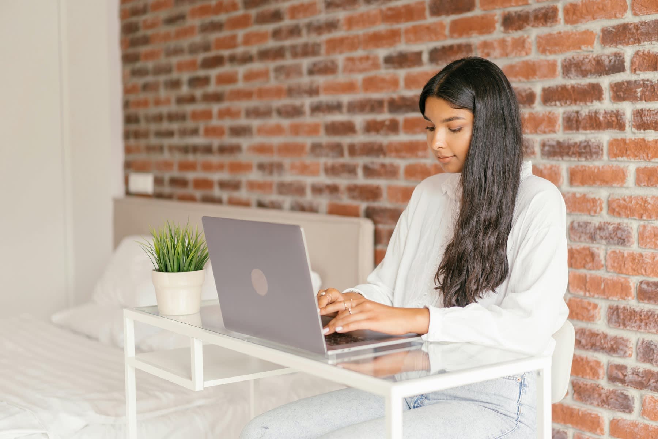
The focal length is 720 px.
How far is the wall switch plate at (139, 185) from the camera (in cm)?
380.7
